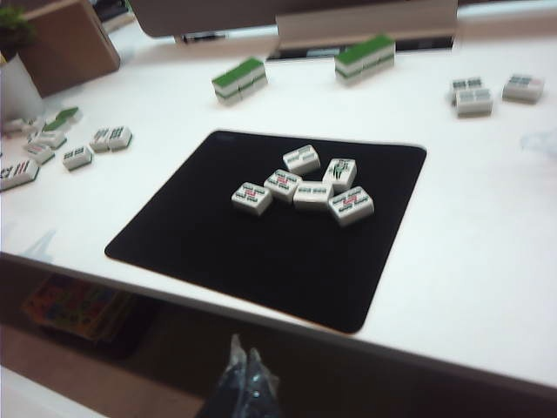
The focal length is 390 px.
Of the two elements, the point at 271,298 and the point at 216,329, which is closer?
the point at 271,298

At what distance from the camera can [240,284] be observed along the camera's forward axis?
443 millimetres

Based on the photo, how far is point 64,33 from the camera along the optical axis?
37.43 inches

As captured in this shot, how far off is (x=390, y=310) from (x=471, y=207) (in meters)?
0.158

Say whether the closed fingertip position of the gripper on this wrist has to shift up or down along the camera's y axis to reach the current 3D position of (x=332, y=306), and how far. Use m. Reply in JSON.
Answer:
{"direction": "down", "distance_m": 0.062}

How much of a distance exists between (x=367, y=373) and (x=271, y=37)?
0.942 metres

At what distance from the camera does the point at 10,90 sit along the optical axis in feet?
2.877

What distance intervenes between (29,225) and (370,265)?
540mm

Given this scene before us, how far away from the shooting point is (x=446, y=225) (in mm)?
434

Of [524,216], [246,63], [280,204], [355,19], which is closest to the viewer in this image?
[524,216]

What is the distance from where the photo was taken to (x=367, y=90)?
26.53 inches

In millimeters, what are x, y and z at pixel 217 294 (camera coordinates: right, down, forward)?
(-74, 98, 444)

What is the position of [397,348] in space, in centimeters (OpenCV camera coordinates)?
(10.1, 12.5, 35.3)

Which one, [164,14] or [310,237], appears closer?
[310,237]

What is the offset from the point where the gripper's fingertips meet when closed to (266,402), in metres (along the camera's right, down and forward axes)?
(0.006, 0.002, -0.017)

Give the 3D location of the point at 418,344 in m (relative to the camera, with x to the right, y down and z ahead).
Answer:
(0.119, 0.121, 0.352)

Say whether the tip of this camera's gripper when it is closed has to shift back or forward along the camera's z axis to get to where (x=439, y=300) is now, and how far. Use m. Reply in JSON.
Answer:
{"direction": "forward", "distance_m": 0.279}

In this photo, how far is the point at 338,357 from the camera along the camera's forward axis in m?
1.198

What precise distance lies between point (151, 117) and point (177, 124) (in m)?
0.082

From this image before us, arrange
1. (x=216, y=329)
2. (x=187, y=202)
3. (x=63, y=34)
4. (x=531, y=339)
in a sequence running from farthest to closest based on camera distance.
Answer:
(x=216, y=329), (x=63, y=34), (x=187, y=202), (x=531, y=339)

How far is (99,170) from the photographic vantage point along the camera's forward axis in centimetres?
69.9

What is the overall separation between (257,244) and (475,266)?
23.8cm

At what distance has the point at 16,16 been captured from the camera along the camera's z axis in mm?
882

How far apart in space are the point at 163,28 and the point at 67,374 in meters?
1.184

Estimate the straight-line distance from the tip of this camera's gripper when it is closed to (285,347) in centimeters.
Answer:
123.4

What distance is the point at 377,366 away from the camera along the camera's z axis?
115.4 cm

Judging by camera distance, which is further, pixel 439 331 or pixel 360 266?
pixel 360 266
